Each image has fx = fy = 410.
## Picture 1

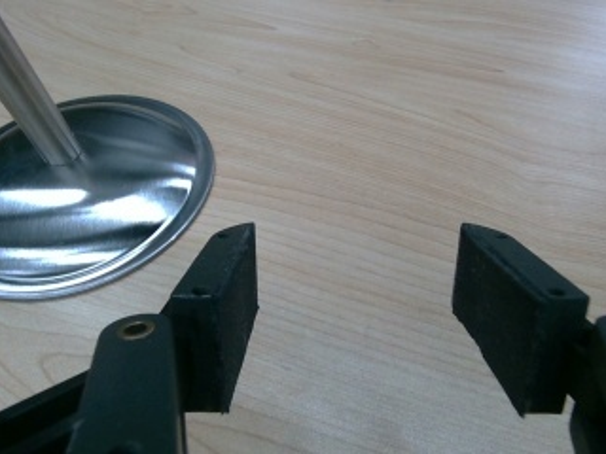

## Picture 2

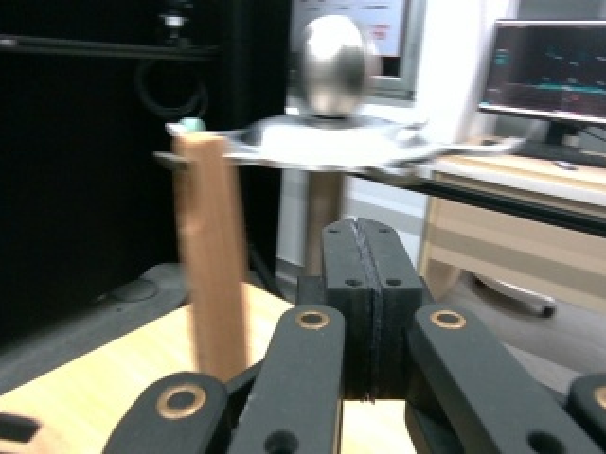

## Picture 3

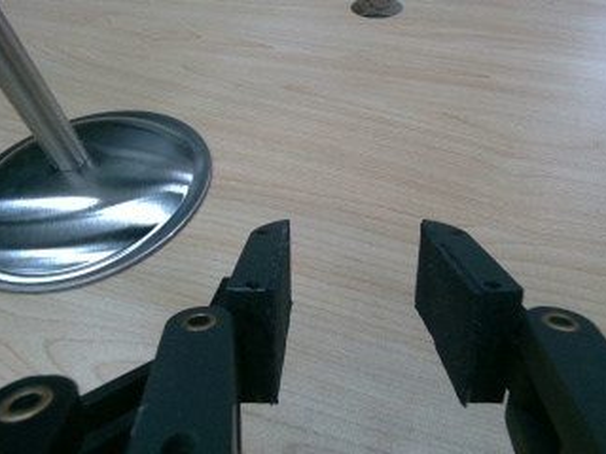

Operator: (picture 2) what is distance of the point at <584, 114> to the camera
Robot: Approximately 145.7 centimetres.
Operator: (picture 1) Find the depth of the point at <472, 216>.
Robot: Around 21.1 centimetres.
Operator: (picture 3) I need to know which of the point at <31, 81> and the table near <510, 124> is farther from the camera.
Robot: The table near <510, 124> is deeper.
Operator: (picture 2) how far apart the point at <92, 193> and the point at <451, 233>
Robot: It's about 133.6 centimetres.
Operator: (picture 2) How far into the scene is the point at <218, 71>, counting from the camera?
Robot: Somewhere near 159.0 centimetres.
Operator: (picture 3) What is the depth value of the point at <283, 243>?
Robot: Depth: 9.3 centimetres.
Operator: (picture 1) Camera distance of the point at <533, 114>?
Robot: 25.8 centimetres or so.
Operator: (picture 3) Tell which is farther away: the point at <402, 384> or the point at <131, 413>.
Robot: I think the point at <402, 384>.
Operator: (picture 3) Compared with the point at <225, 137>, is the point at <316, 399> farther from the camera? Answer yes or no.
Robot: no
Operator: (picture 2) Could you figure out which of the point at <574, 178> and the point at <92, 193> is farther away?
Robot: the point at <92, 193>
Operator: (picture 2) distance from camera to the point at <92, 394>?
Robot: About 54.7 centimetres.
